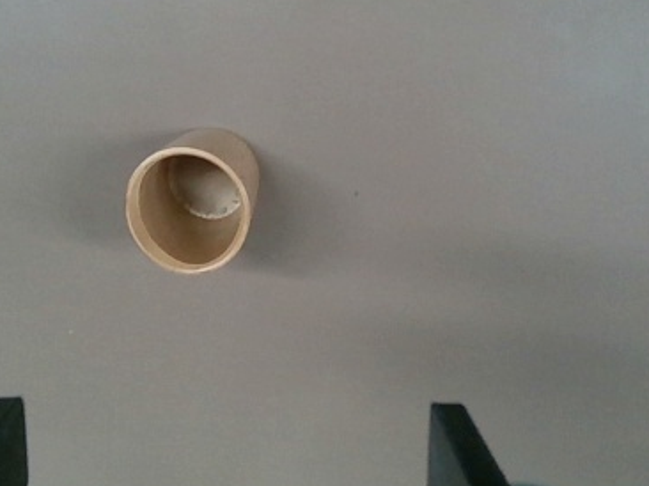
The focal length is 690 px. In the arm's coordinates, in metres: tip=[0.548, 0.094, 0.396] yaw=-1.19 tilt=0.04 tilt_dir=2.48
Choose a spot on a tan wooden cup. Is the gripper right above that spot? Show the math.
Tan wooden cup: at (190, 201)
Where the gripper would land: (277, 175)
Error right in the picture ≈ -0.069 m
Error up in the picture ≈ -0.018 m
Picture right, in the arm's axes = (cos(yaw), sin(yaw)) = (cos(-1.19), sin(-1.19)) = (0.372, -0.928)
Picture up, in the arm's axes = (-sin(yaw), cos(yaw)) = (0.928, 0.372)
Move = error right × picture right + error up × picture up = -0.069 × (0.372, -0.928) + (-0.018) × (0.928, 0.372) = (-0.042, 0.057) m
Goal = tip + move = (0.548, 0.094) + (-0.042, 0.057) = (0.506, 0.151) m
Distance to move = √((-0.042)² + 0.057²) = 0.071 m
Lined up (within 0.02 m)? 0.071 ≥ 0.02, so no
